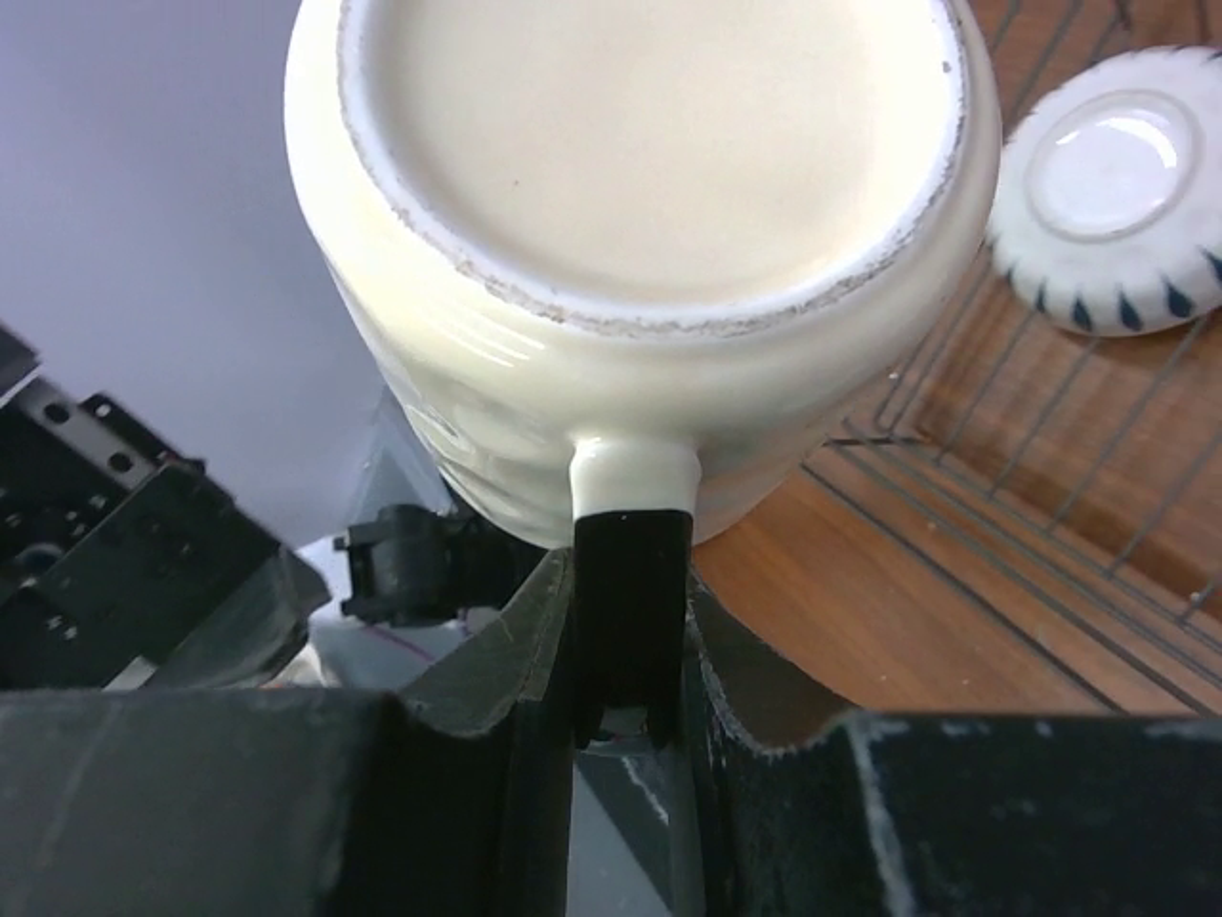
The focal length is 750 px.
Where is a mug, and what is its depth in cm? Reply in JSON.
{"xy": [631, 237], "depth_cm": 8.4}
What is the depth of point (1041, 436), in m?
0.363
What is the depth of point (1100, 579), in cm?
34.2
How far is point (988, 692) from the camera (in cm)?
37.4
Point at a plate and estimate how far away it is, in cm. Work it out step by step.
Pixel: (1104, 224)
Edge pixels: (1104, 62), (1104, 335)
Size in pixels = 335 − 62 = 273 px
Real size ≈ 10.6 cm
Distance = focal length × real size / size in pixels = 750 × 10.6 / 273 = 29.1 cm
